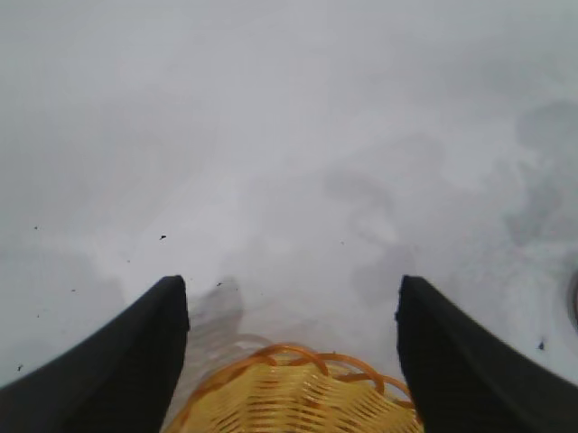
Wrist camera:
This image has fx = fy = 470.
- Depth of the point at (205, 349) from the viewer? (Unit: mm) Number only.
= 246
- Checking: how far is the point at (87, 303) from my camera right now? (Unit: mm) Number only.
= 232
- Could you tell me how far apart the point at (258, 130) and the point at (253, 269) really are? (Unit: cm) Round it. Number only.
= 9
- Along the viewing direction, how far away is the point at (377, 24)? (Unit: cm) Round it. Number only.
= 35
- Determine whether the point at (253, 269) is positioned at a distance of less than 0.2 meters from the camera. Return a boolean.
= False
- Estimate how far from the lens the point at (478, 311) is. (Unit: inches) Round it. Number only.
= 12
